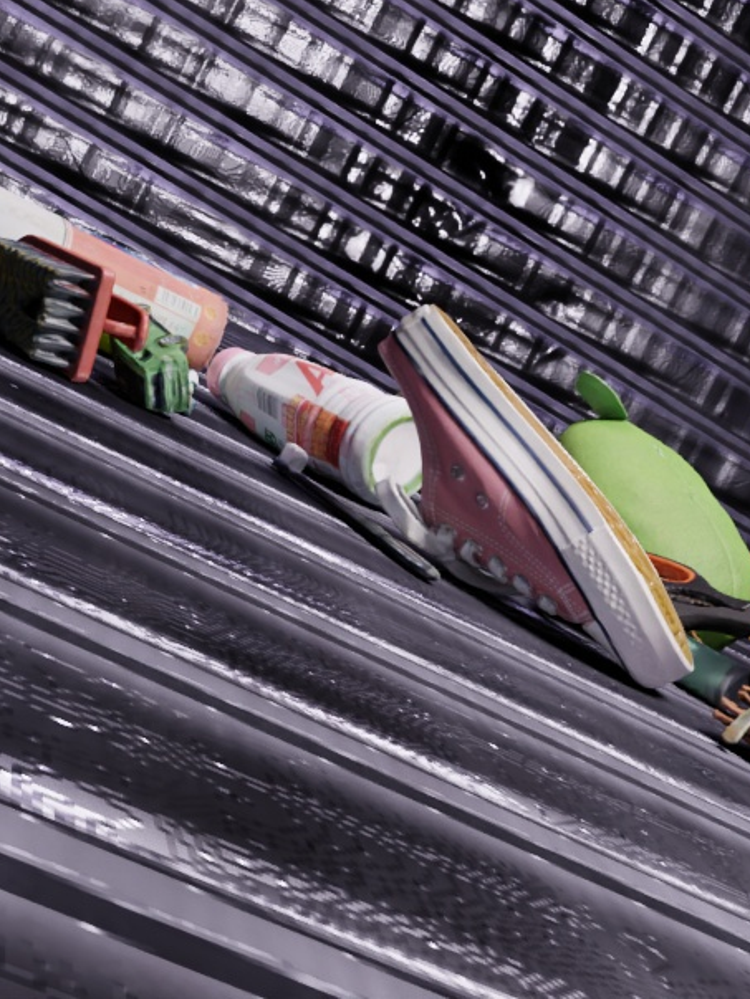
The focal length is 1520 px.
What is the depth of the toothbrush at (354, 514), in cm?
81.4
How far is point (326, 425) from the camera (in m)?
0.968
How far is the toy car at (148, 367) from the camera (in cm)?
88.0
